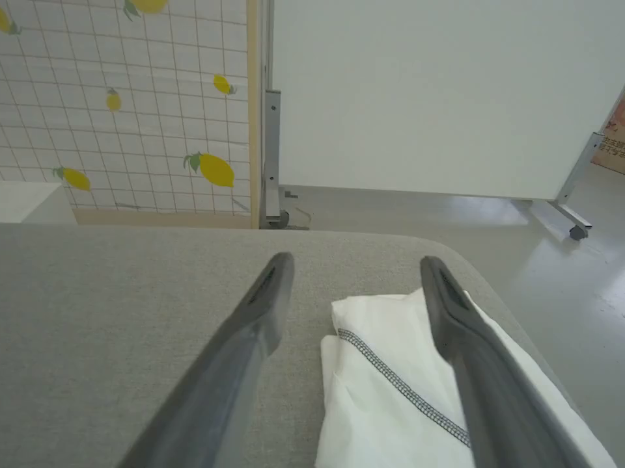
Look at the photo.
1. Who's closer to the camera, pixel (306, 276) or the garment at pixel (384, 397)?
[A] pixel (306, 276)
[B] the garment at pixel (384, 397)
B
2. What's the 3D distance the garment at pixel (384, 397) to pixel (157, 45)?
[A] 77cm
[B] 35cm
A
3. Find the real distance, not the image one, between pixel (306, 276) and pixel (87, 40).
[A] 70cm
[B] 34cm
A
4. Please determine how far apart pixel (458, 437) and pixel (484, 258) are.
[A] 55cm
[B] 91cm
B
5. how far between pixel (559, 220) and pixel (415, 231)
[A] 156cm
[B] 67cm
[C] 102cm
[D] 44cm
B
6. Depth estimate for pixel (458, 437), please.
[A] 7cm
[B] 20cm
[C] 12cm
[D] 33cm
B
